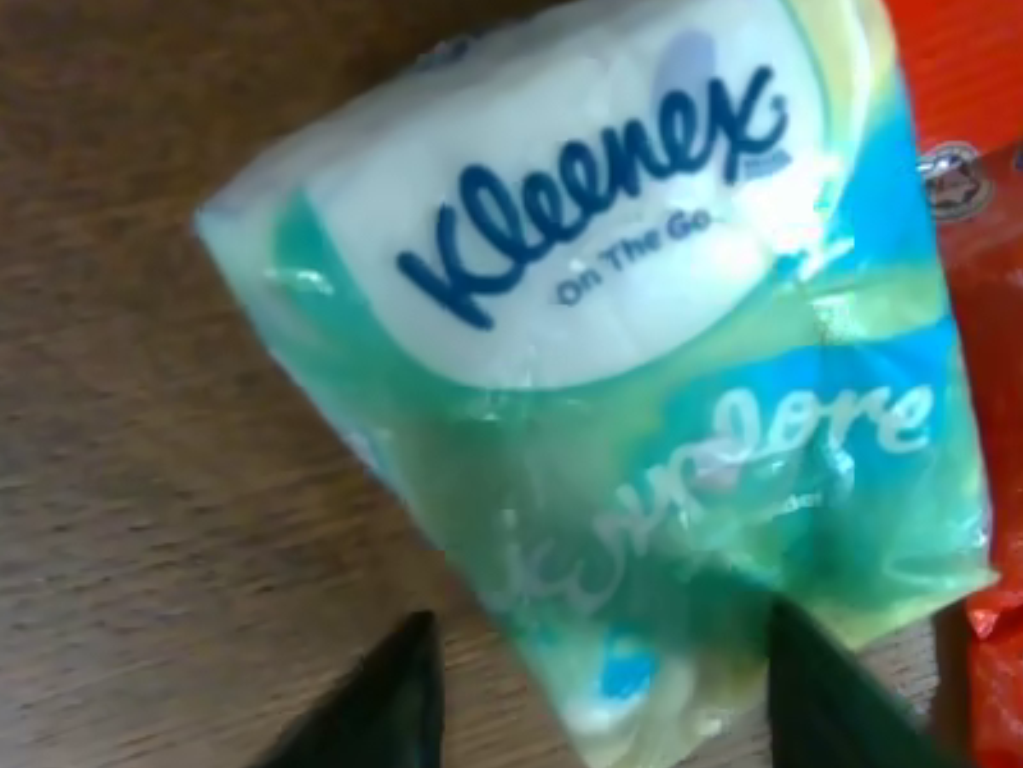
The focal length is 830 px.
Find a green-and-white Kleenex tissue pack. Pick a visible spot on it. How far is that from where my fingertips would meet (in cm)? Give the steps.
Where the fingertips would meet: at (604, 652), depth ≈ 9.5 cm
Green-and-white Kleenex tissue pack: at (609, 280), depth ≈ 6.5 cm
Forward = object depth − fingertip depth = 6.5 − 9.5 = -3.0 cm
Right of the fingertips ≈ 0.1 cm
Down from the fingertips ≈ -4.0 cm
Straight-line distance = √(forward² + right² + down²) = √((-3.0)² + 0.1² + (-4.0)²) = 5.0 cm
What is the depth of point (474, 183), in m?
0.06
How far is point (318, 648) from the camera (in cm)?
10.1
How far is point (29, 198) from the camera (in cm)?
8.2
